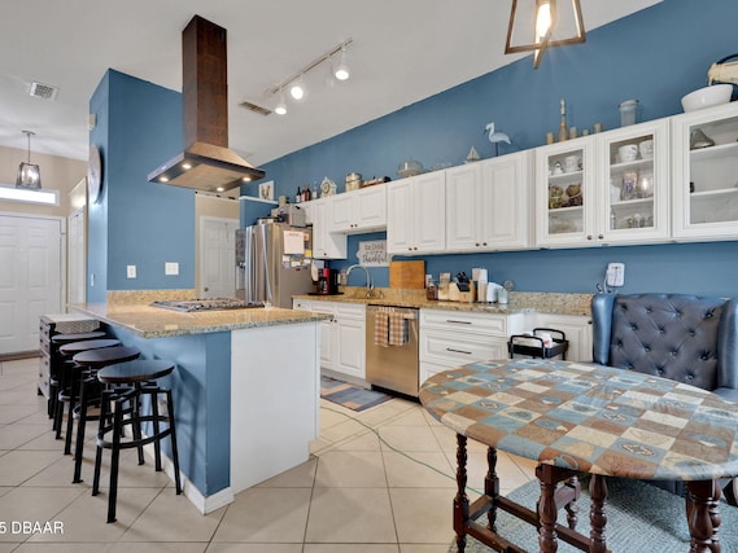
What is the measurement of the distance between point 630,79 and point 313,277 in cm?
371

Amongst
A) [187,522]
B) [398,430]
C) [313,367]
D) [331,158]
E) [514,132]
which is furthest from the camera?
[331,158]

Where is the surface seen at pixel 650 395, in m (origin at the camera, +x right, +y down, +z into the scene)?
(0.94, 0.40, 1.21)

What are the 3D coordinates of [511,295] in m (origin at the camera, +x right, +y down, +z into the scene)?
(1.29, 0.18, 3.28)

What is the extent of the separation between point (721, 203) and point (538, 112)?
1.53 metres

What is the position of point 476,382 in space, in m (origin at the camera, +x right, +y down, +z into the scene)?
(0.39, 0.39, 1.32)

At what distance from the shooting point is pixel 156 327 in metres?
1.71

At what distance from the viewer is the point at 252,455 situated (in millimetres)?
2012

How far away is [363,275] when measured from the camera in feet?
15.0

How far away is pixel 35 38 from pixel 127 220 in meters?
1.50

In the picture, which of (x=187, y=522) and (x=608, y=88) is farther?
(x=608, y=88)

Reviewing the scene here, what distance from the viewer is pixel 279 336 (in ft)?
6.95

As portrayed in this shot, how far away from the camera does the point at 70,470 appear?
7.24 ft

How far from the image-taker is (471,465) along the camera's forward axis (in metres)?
2.24

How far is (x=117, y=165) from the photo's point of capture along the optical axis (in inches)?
130

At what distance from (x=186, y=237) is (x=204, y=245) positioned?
2471 millimetres

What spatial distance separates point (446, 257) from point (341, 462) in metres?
2.24

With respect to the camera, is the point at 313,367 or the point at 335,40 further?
the point at 335,40

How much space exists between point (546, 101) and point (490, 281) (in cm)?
163

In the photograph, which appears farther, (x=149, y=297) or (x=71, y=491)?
(x=149, y=297)

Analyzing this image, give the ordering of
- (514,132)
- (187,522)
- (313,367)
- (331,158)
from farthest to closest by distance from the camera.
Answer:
(331,158)
(514,132)
(313,367)
(187,522)

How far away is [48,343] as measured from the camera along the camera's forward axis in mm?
3133

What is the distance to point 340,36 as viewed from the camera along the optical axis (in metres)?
2.91
